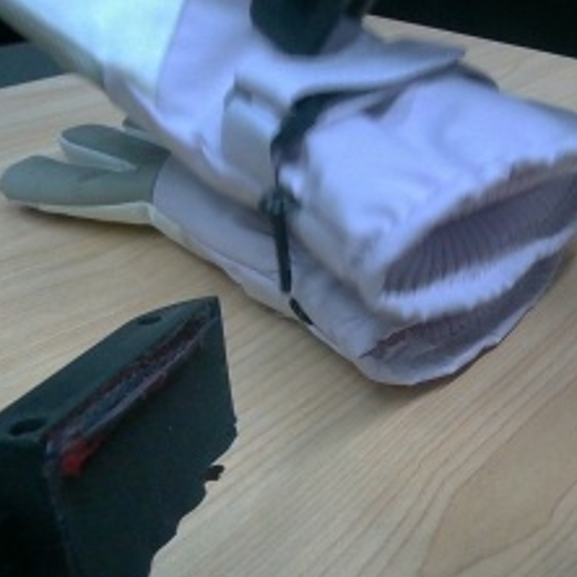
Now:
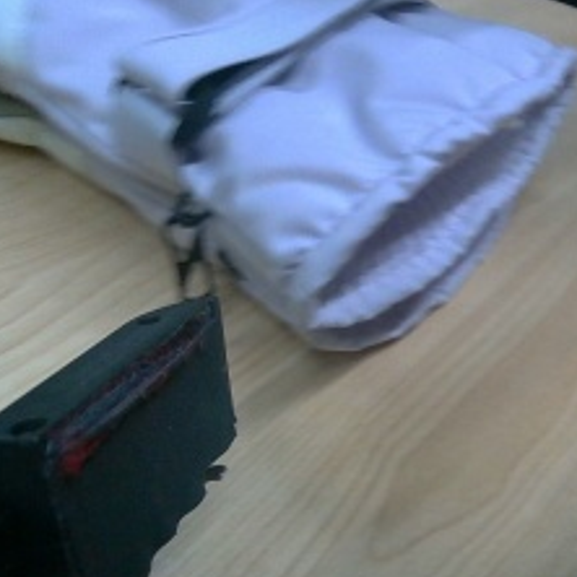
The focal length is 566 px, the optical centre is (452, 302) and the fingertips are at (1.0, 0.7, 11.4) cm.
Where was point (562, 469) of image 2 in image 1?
out of view
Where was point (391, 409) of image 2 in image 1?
[445, 443]
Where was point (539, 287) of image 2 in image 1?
out of view
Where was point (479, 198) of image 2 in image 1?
[527, 248]
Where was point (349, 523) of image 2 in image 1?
[402, 549]
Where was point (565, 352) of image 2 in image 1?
out of view
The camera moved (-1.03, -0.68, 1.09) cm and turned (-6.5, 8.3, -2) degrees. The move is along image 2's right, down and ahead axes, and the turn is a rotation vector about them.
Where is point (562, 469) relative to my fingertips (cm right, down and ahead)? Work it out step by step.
Match in image 1: out of view, so can't triangulate
Estimated depth ≈ 14.1 cm
Right of the camera = (x − centre x) × depth / focal length = (562 − 452) × 14.1 / 566 = 2.7 cm
Down from the camera = (y − centre y) × depth / focal length = (469 − 302) × 14.1 / 566 = 4.2 cm
Offset = (right, down, depth) − fingertips = (2.7, 4.2, 14.1) − (1.0, 0.7, 11.4) = (1.7, 3.5, 2.7) cm
Between the fingers? no
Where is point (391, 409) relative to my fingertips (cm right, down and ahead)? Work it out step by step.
Match in image 1: (445, 443)
Lens distortion: small
Corrected for the turn = (445, 443) rotated by (6.5, -8.3, 2) degrees = (359, 376)
Shift in y = 376 − 409 = -33 px
Pixels from centre = 376 − 302 = 74 px
Depth = (focal length × move down − pixels from centre × move ahead) / shift = (566 × (-0.68) − 74 × 1.09) / (-33) = (-384.88 − 80.66) / (-33) = -465.54 / (-33) = 14.1 cm
Right of the camera = (x − centre x) × depth / focal length = (391 − 452) × 14.1 / 566 = -1.5 cm
Down from the camera = (y − centre y) × depth / focal length = (409 − 302) × 14.1 / 566 = 2.7 cm
Offset = (right, down, depth) − fingertips = (-1.5, 2.7, 14.1) − (1.0, 0.7, 11.4) = (-2.5, 2.0, 2.7) cm
Between the fingers? no
